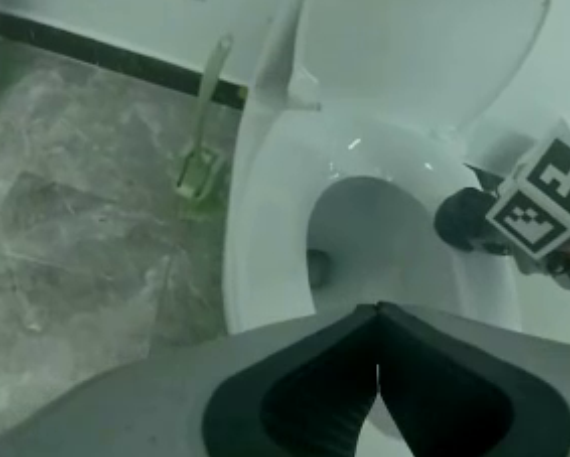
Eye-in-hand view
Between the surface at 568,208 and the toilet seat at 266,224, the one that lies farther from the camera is the toilet seat at 266,224.
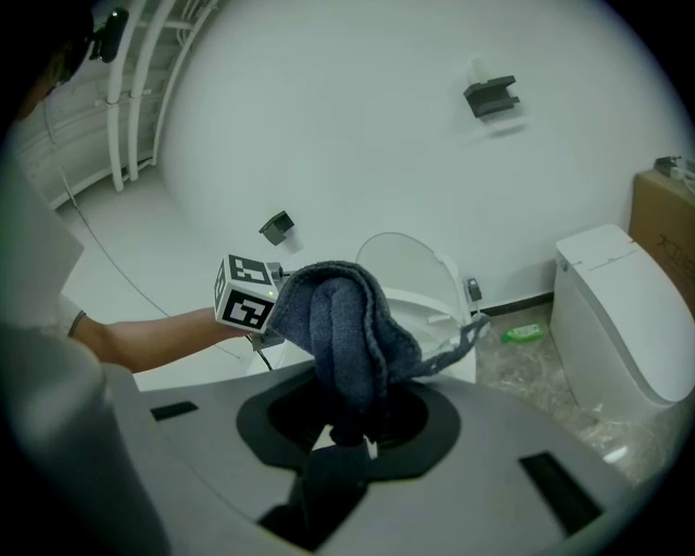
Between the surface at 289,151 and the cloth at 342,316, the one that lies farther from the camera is the surface at 289,151.
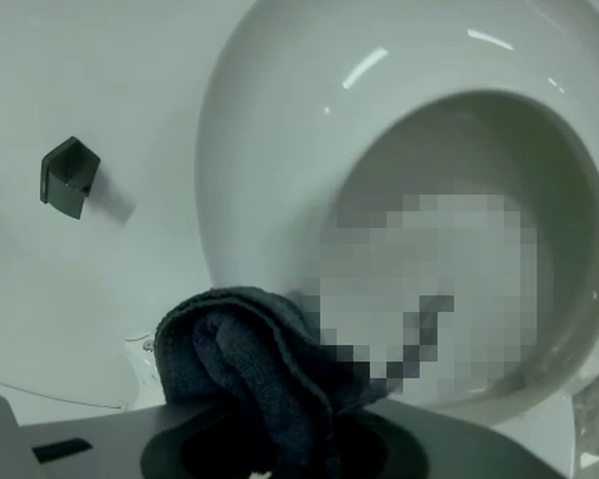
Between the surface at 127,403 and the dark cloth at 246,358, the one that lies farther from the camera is the surface at 127,403.
